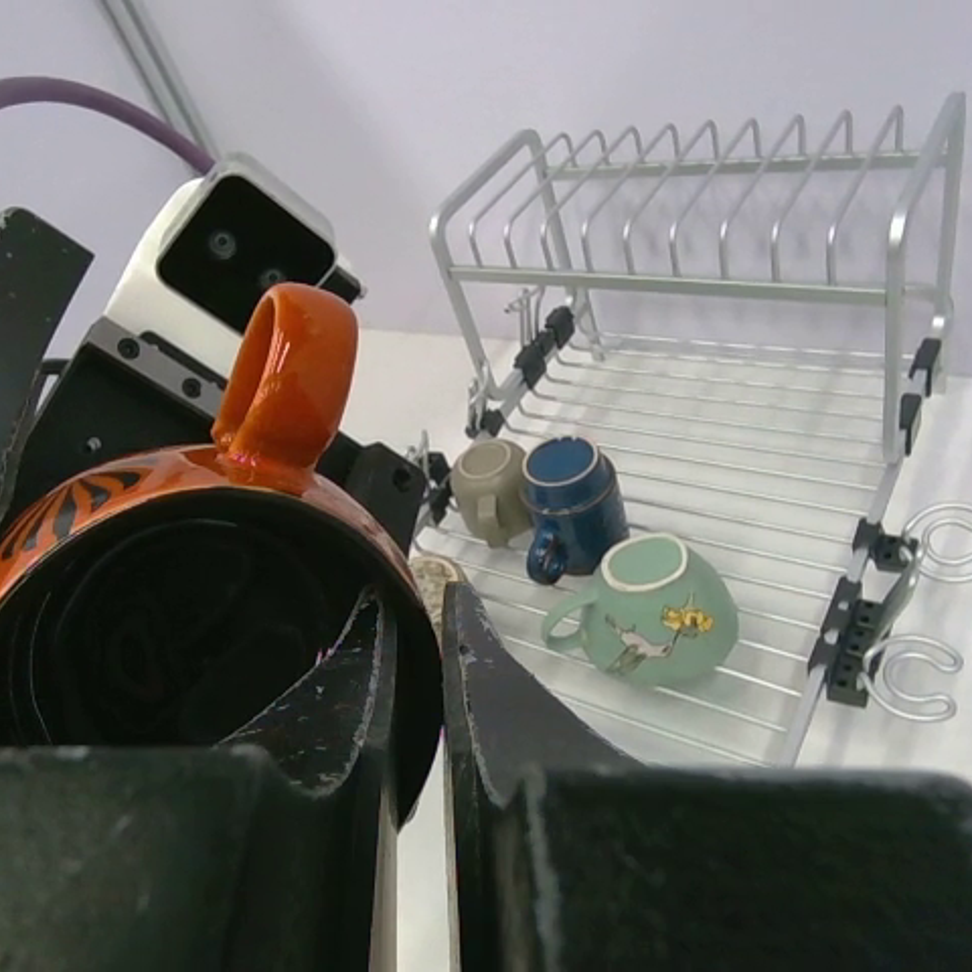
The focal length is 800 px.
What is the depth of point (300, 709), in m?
0.088
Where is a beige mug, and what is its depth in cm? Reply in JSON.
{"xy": [489, 487], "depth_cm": 56.1}
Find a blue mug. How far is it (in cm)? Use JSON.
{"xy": [578, 497], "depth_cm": 50.2}
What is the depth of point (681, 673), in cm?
46.7
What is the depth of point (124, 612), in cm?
14.4
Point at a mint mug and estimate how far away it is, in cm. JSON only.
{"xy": [653, 604], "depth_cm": 44.3}
